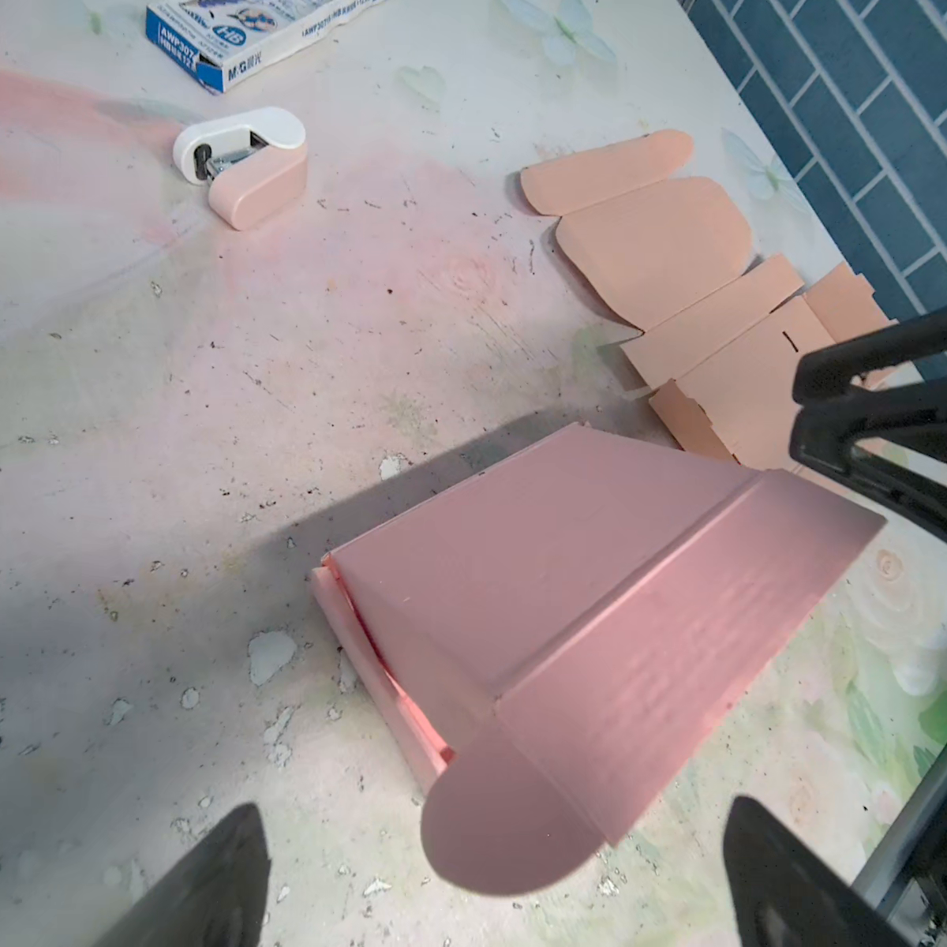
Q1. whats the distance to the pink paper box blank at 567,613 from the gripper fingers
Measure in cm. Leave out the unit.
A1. 7.2

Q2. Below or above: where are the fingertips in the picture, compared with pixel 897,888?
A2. above

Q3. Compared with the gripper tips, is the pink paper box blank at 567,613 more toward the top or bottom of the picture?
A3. top

